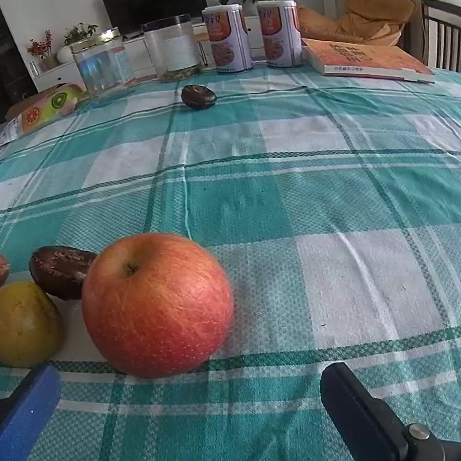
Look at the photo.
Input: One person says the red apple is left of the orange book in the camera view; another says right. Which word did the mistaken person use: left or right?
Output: right
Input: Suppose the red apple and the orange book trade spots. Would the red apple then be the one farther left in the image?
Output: no
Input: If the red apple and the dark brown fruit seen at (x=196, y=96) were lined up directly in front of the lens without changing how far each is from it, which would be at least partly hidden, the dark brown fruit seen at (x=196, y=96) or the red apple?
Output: the dark brown fruit
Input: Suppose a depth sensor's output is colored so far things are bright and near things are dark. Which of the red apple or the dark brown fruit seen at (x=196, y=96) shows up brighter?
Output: the dark brown fruit
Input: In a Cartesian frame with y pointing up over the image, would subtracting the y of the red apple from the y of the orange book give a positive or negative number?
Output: positive
